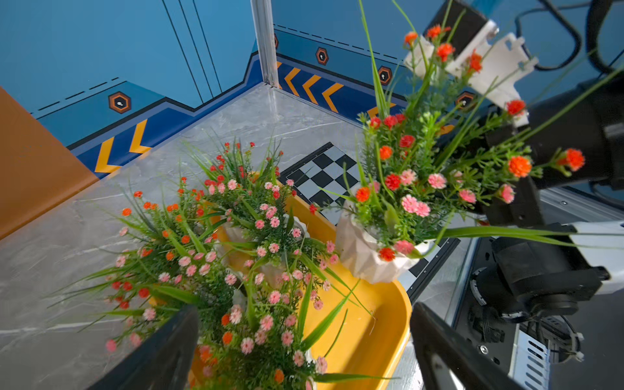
<question>To aim at the potted gypsophila at (425, 182), where should the TCP go, across and up or down in mm? No need to be exact.</question>
<answer>81 to the right; 27 up</answer>
<question>Sighting down the gripper, is the white faceted pot at (356, 244) within 30 millimeters of that line? (Y/N)</question>
<answer>N.</answer>
<question>How far forward until the jaws are level with the potted gypsophila at (425, 182) in mm? No need to be exact. Leave out the unit.</question>
<answer>71</answer>
